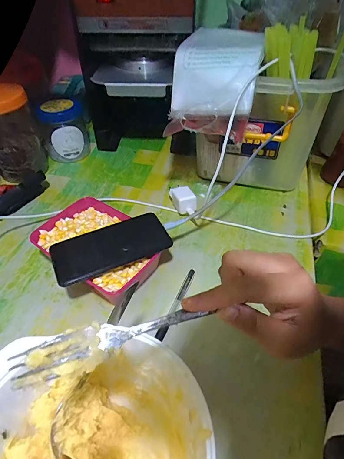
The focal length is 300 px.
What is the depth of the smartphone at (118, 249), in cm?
40.8
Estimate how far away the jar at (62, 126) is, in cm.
65.1
